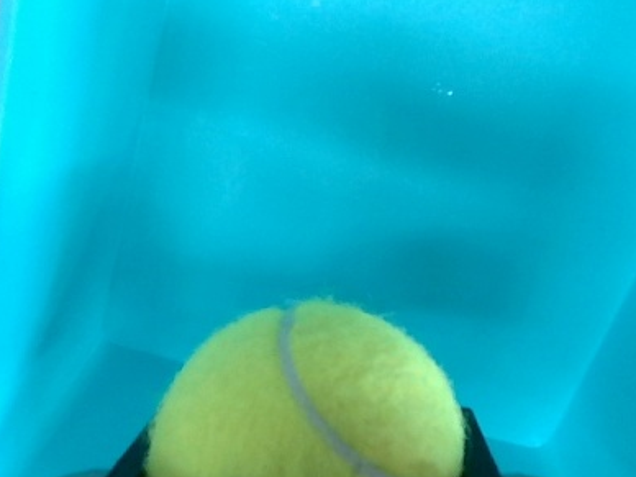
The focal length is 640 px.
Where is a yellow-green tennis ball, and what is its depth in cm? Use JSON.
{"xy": [305, 458], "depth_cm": 10.6}
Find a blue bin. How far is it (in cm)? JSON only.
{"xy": [513, 81], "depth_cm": 25.2}
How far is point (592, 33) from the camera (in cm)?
24.7
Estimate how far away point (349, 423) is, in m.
0.109
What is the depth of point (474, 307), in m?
0.288
